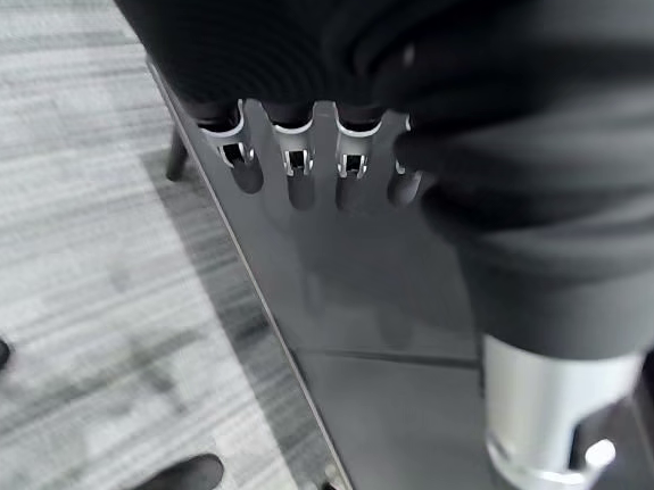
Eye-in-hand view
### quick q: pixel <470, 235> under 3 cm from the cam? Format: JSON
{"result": false}

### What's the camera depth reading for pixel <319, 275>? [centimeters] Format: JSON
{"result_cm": 34.4}

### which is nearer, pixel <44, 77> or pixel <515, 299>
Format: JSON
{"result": "pixel <515, 299>"}

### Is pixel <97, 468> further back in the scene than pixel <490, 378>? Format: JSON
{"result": true}

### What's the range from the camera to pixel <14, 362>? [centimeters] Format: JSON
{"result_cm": 49.2}

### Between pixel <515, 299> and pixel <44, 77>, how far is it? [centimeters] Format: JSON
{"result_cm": 75.4}

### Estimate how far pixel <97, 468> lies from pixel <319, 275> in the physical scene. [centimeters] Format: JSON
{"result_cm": 46.3}

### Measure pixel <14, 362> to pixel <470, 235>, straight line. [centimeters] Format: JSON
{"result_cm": 64.3}

